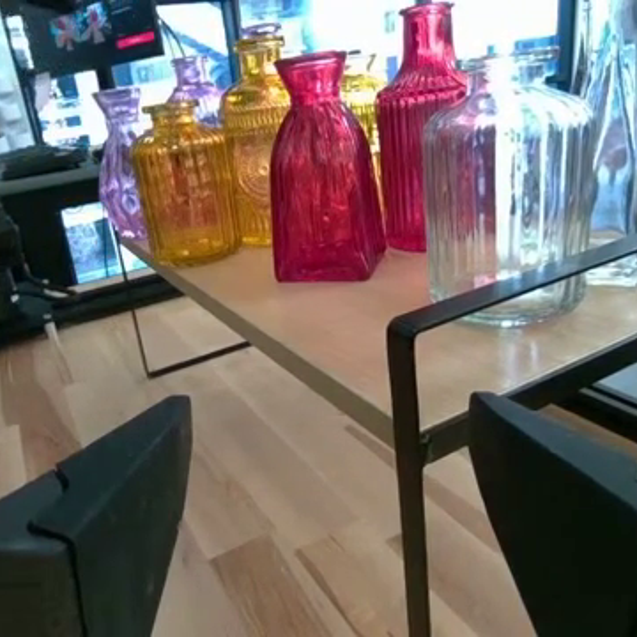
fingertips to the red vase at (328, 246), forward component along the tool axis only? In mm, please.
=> Still 194 millimeters.
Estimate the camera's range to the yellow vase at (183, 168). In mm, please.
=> It's 345 millimeters away.
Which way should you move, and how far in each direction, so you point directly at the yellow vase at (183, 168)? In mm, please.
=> Shift 68 millimeters to the left and 20 millimeters up.
